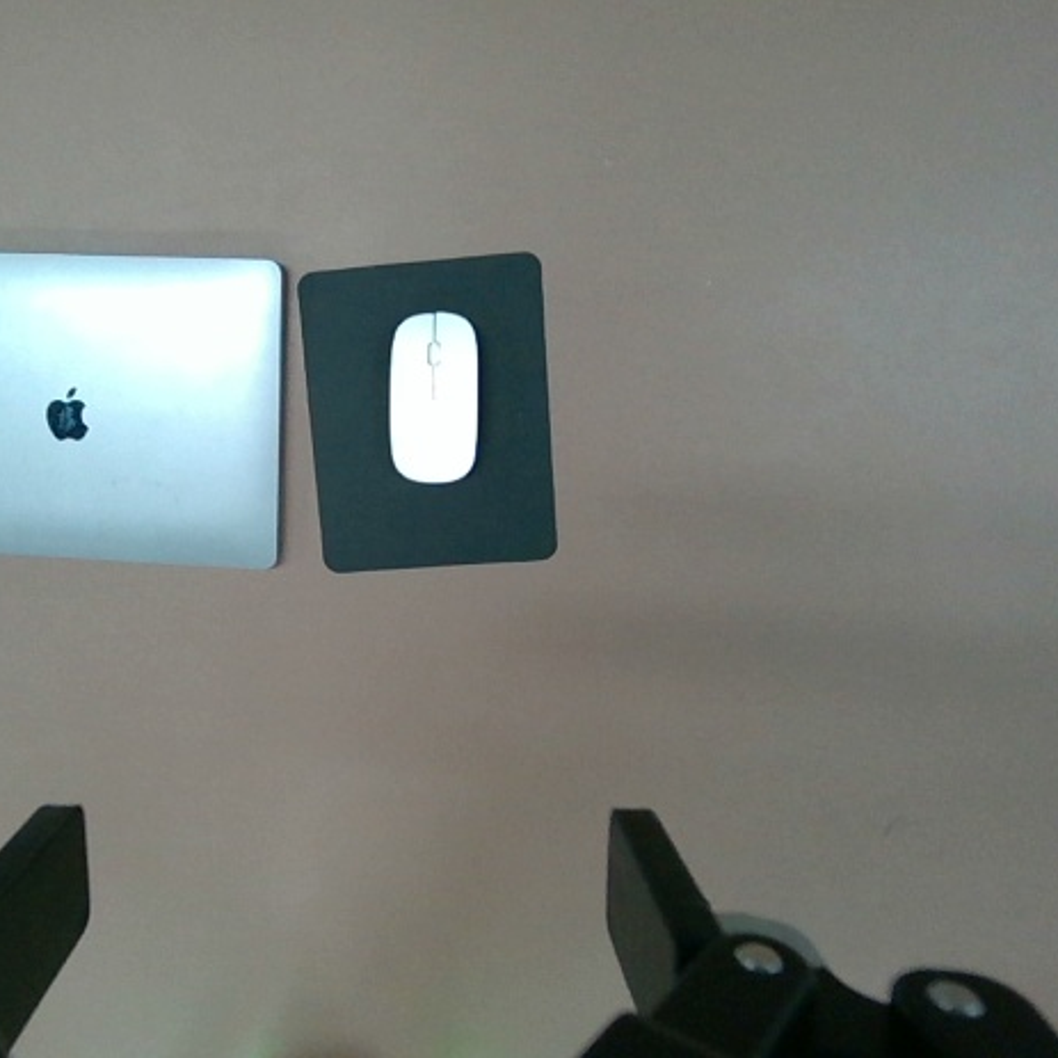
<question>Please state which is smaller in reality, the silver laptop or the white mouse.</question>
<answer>the white mouse</answer>
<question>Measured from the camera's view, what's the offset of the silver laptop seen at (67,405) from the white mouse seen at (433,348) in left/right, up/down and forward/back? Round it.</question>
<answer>10 in to the left / 1 in down / 1 in forward</answer>
